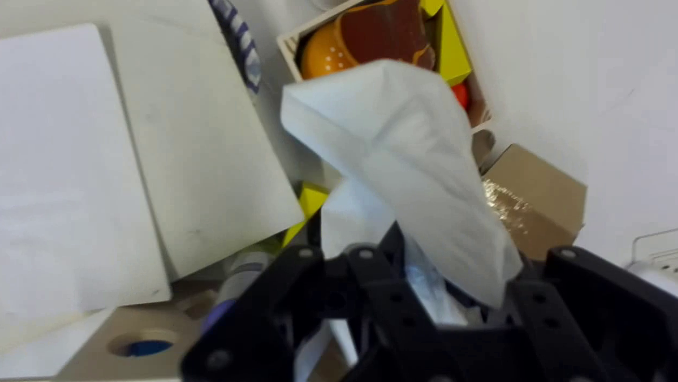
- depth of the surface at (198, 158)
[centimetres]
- Depth: 32.7 centimetres.
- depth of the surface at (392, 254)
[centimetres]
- Depth: 13.2 centimetres.
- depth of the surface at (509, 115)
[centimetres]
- Depth: 37.0 centimetres.
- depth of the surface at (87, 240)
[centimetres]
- Depth: 33.2 centimetres.
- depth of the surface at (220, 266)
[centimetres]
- Depth: 37.1 centimetres.
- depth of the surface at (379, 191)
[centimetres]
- Depth: 14.6 centimetres.
